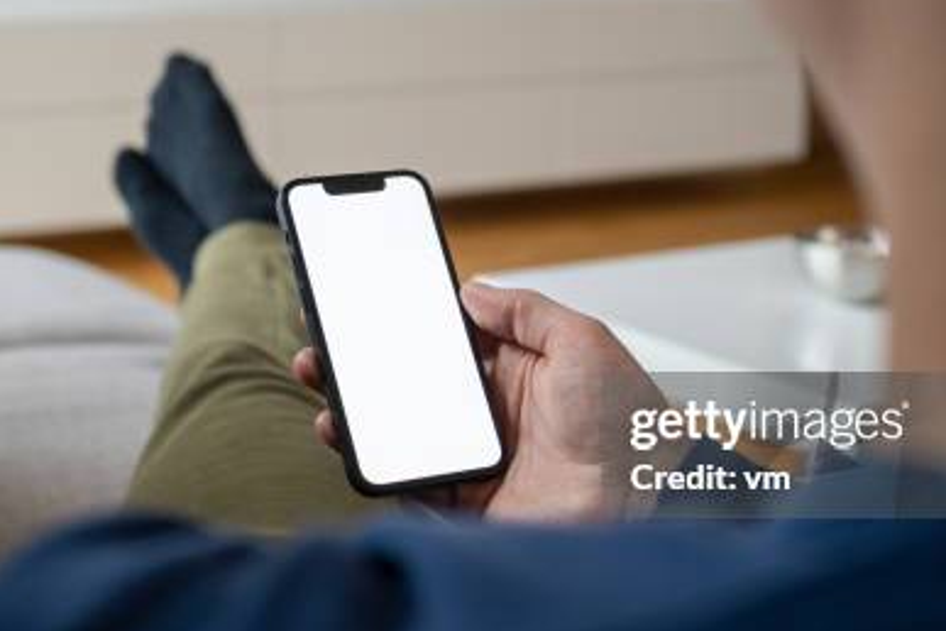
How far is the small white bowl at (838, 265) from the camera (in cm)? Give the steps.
Edge pixels: (799, 253), (889, 253)
Actual size ≈ 9.8 cm
Size in pixels = 889 - 799 = 90 px
Focal length ≈ 1950 px
Distance = focal length × actual size / size in pixels = 1950 × 9.8 / 90 = 212.3 cm
